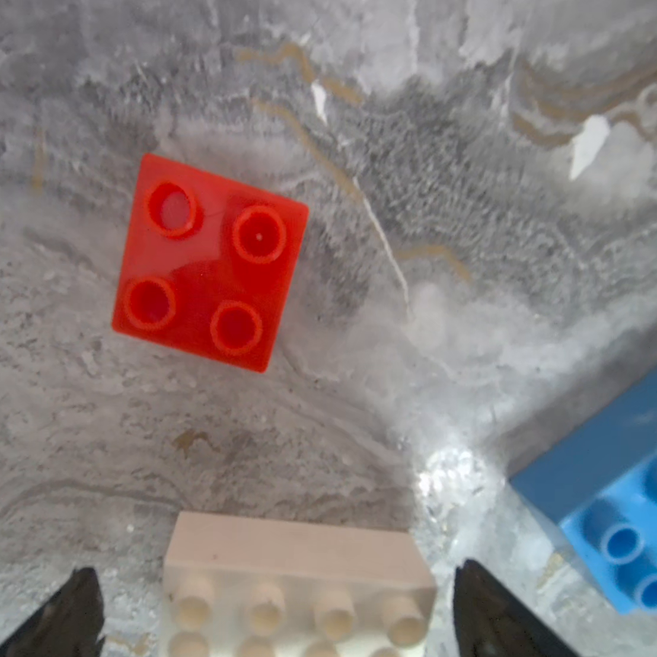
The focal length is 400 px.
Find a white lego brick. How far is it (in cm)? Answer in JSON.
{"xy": [298, 606], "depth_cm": 9.4}
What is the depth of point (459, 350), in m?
0.10
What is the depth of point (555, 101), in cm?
9.1
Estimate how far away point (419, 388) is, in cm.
10.4
